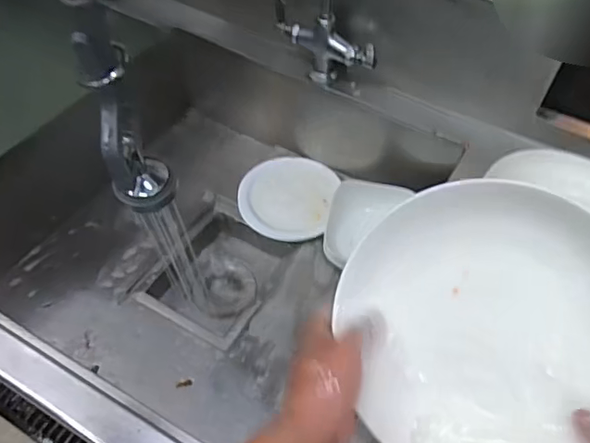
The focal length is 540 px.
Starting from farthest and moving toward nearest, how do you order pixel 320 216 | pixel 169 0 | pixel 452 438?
pixel 169 0 > pixel 320 216 > pixel 452 438

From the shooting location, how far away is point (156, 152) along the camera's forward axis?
1.06m

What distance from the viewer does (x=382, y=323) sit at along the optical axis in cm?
49.6

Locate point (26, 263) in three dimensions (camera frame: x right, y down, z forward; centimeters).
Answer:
(-43.8, 6.9, 89.7)

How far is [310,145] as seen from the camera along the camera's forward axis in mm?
1020

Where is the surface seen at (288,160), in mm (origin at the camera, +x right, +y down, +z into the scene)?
(-12, -114, 1022)

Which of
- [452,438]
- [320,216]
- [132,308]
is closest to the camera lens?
[452,438]

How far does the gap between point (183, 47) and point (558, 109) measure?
672mm

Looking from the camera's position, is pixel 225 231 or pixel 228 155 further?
pixel 228 155

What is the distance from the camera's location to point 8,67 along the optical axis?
1.49m

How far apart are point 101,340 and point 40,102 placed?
1039mm

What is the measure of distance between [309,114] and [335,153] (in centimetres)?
8.7

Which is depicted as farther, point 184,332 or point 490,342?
point 184,332

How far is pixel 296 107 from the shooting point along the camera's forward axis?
39.38 inches

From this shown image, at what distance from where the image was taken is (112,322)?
0.84 meters

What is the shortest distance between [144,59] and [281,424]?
0.92m

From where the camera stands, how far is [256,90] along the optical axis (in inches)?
40.11

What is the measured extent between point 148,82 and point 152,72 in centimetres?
2.1

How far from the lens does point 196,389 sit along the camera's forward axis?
31.56 inches

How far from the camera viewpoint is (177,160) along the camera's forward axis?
1.09 meters

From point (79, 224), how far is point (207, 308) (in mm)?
262

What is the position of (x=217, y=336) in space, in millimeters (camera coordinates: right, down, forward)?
(-123, 182, 854)

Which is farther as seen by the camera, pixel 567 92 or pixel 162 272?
pixel 162 272
